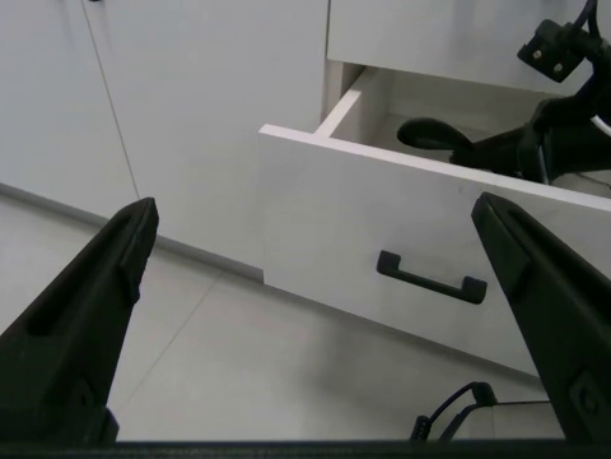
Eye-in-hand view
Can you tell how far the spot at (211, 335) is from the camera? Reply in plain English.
About 0.795m.
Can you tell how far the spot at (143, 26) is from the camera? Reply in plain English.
About 0.583m.
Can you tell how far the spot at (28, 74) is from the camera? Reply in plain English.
About 0.723m.
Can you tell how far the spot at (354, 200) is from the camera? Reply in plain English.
About 0.382m.
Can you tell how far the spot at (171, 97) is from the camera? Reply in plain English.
About 0.639m.
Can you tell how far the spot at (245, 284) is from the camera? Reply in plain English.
About 0.880m.
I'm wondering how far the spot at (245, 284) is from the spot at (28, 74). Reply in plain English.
Around 0.560m.
